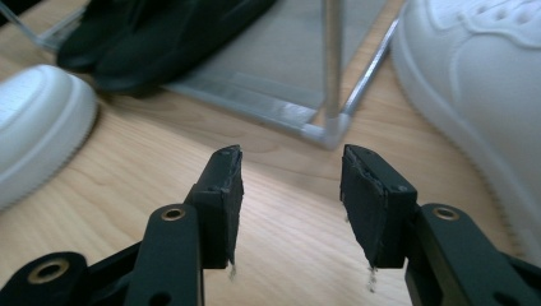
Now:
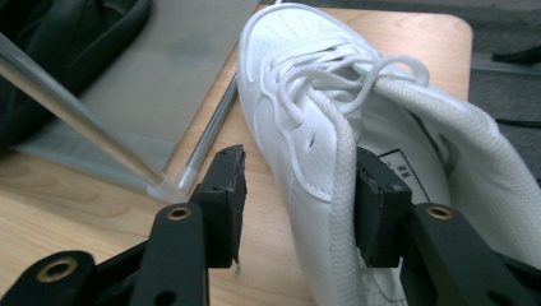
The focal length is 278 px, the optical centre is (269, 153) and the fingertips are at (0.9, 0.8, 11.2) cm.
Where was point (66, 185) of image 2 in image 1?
[213, 122]
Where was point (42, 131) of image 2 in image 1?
[189, 75]
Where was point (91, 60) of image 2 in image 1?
[237, 18]
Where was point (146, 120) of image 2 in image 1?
[291, 73]
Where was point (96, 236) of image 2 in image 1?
[246, 167]
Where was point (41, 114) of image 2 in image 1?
[194, 57]
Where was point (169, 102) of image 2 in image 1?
[313, 60]
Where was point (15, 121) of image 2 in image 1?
[176, 60]
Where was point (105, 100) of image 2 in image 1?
[247, 54]
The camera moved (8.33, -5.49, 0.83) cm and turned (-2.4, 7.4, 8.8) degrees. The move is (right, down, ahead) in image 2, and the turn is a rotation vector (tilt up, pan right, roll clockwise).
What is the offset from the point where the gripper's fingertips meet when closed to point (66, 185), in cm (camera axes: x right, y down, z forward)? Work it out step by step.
Match in image 1: (213, 122)
Lens distortion: small
With the camera's turn undone = (213, 122) rotated by (2.4, -7.4, -8.8) degrees = (169, 121)
Shift in x = 169 - 66 = 103 px
Pixels from centre = 169 - 269 = -100 px
Depth = (focal length × move right - pixels from centre × move ahead) / shift = (278 × 8.33 - (-100) × 0.83) / 103 = (2315.74 - (-83)) / 103 = 2398.74 / 103 = 23.3 cm
Right of the camera = (x - centre x) × depth / focal length = (66 - 269) × 23.3 / 278 = -17.0 cm
Down from the camera = (y - centre y) × depth / focal length = (185 - 153) × 23.3 / 278 = 2.7 cm
From the fingertips = (right, down, depth) - fingertips = (-17.0, 2.7, 23.3) - (0.9, 0.8, 11.2) = (-17.9, 1.9, 12.1) cm
Between the fingers? no
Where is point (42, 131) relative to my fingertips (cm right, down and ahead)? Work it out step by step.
Match in image 1: (189, 75)
Lens distortion: small
With the camera's turn undone = (189, 75) rotated by (2.4, -7.4, -8.8) degrees = (134, 75)
Shift in x = 134 - 42 = 92 px
Pixels from centre = 134 - 269 = -135 px
Depth = (focal length × move right - pixels from centre × move ahead) / shift = (278 × 8.33 - (-135) × 0.83) / 92 = (2315.74 - (-112.05)) / 92 = 2427.79 / 92 = 26.4 cm
Right of the camera ≈ -21.8 cm
Down from the camera ≈ -2.1 cm
From the fingertips = (right, down, depth) - fingertips = (-21.8, -2.1, 26.4) - (0.9, 0.8, 11.2) = (-22.7, -2.9, 15.2) cm
Between the fingers? no
